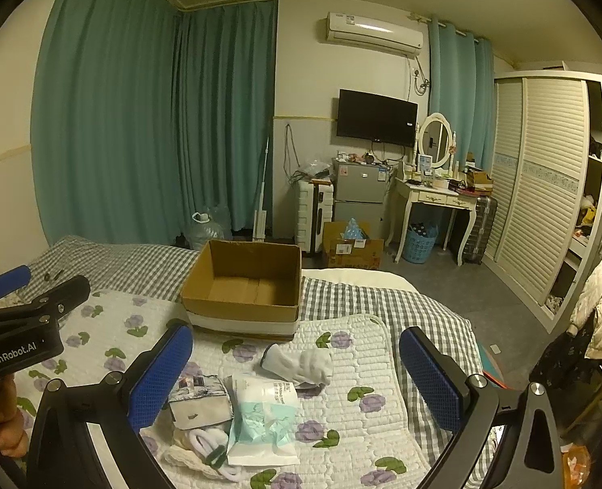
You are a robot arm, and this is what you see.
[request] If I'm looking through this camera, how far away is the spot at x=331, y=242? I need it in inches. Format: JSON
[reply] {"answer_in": 69.0}
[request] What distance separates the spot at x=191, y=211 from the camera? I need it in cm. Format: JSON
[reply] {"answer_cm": 230.9}
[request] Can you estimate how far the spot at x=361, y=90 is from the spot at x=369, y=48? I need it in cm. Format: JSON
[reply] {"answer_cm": 45.9}
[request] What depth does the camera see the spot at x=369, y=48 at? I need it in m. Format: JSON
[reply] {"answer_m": 1.671}
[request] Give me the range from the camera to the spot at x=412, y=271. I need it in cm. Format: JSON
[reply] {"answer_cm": 196.5}
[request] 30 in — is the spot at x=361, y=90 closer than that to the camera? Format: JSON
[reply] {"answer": false}
